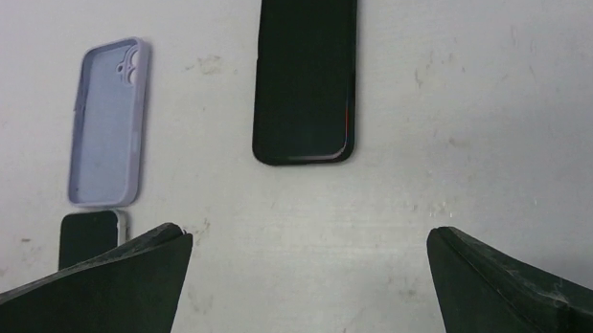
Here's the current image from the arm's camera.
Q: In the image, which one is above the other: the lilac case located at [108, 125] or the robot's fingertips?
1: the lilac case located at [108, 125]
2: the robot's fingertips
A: 1
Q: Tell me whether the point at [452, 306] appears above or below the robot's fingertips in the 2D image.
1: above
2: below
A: 2
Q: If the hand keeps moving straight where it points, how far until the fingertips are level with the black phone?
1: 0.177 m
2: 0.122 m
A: 1
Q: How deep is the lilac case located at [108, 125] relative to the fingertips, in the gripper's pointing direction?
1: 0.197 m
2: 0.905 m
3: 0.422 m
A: 1
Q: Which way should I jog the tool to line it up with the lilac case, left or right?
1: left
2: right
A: 1
